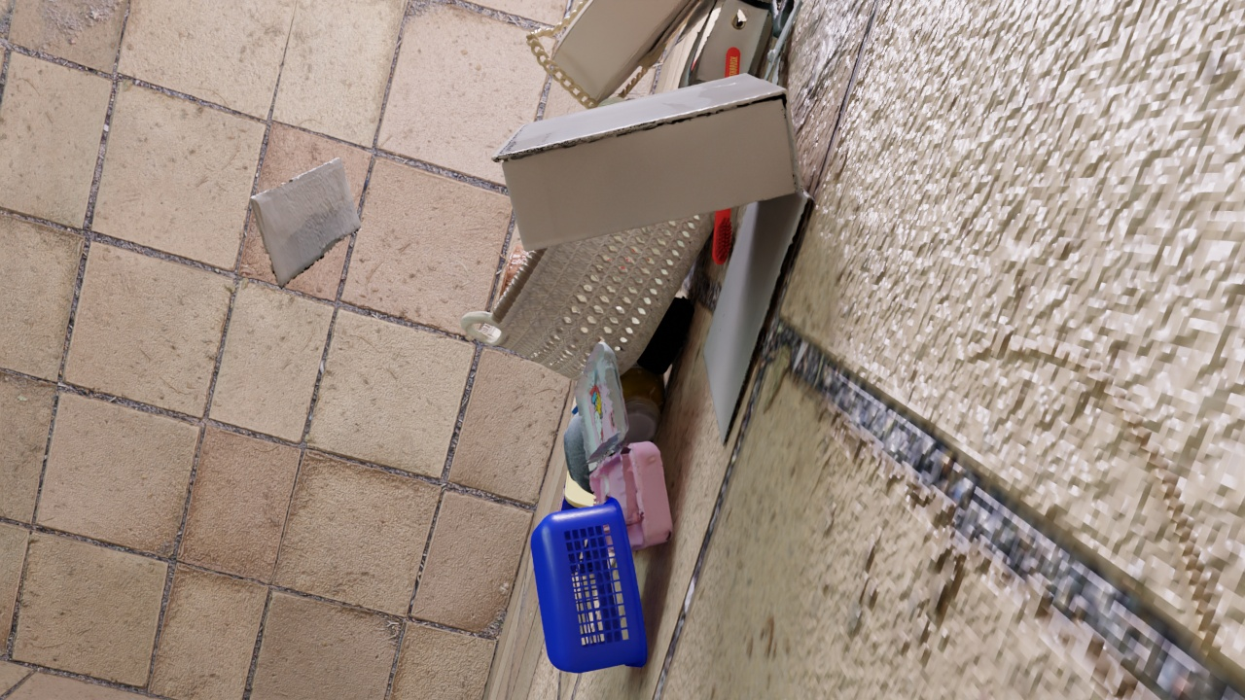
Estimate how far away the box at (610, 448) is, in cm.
71.1
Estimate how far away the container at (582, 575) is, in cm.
62.3
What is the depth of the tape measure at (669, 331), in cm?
79.7
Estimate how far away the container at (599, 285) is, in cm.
80.2
